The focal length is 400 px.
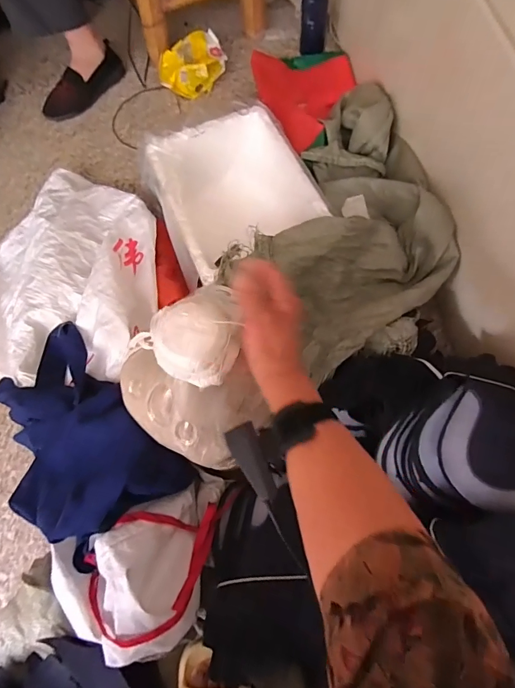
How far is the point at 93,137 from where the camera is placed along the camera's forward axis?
1.015 meters

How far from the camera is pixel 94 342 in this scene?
0.686m

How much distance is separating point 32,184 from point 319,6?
0.817 meters

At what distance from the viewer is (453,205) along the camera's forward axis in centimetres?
69.7

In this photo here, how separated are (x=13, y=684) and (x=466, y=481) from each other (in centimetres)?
67.2

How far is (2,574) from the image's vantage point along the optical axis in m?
0.666

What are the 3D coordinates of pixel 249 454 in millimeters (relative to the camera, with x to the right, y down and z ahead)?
(-7, 100, 364)

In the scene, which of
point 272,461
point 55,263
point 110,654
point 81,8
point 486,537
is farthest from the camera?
point 81,8

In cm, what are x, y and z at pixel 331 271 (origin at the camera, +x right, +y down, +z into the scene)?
(12.9, -12.6, 70.1)

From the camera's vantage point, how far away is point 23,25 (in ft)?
2.790

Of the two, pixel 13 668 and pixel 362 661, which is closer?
pixel 362 661

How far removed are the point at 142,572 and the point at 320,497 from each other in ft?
1.019

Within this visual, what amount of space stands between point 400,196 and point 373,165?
6.44 inches

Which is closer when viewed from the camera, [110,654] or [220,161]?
[110,654]

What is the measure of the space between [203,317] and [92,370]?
412 mm

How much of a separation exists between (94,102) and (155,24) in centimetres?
24.2

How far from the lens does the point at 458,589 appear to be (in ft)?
0.734

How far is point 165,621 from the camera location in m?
0.475

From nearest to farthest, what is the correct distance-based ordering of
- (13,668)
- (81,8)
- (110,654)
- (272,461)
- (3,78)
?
(272,461) → (110,654) → (13,668) → (81,8) → (3,78)

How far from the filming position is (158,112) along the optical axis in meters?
1.018

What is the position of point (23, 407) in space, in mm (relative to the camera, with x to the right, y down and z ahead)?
(-389, 105, 669)

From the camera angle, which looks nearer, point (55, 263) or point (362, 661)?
point (362, 661)

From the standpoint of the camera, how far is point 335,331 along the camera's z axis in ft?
2.130
